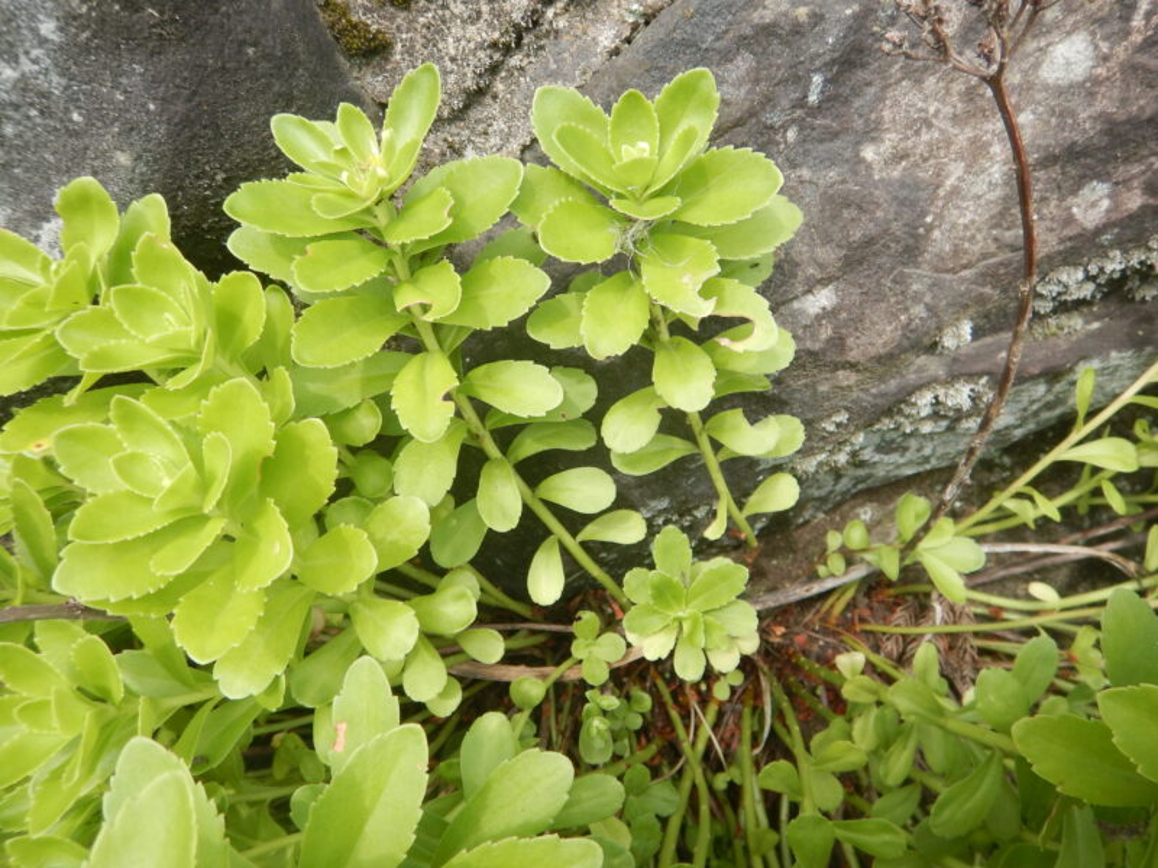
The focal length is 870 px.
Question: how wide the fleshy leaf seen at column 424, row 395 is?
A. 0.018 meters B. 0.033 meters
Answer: A. 0.018 meters

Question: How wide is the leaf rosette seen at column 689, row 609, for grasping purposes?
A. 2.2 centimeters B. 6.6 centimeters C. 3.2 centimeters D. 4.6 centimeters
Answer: D. 4.6 centimeters

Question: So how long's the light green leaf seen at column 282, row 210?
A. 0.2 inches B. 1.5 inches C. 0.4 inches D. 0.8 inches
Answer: B. 1.5 inches

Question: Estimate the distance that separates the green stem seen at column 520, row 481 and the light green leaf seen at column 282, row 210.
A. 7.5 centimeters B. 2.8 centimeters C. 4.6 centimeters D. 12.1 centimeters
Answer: D. 12.1 centimeters

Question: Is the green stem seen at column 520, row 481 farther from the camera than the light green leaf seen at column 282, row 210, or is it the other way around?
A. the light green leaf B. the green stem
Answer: B. the green stem

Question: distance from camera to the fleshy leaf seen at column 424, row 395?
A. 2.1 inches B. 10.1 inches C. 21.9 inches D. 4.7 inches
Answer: B. 10.1 inches

